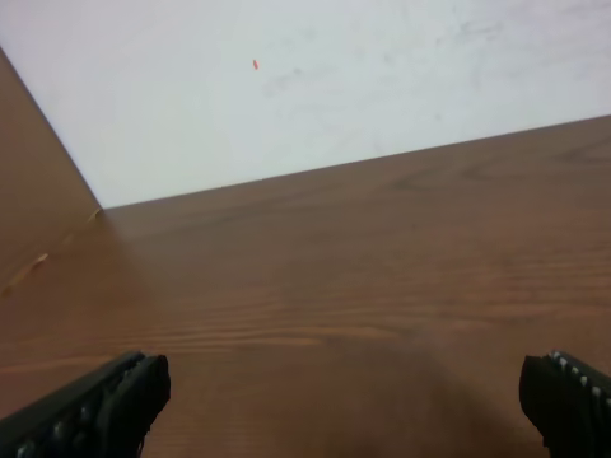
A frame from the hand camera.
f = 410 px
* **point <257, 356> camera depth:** 13 inches
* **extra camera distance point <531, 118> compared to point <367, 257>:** 5 inches
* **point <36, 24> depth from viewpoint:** 23 inches
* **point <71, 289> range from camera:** 21 inches
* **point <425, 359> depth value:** 11 inches
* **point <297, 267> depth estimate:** 17 inches
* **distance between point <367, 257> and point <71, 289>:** 15 inches
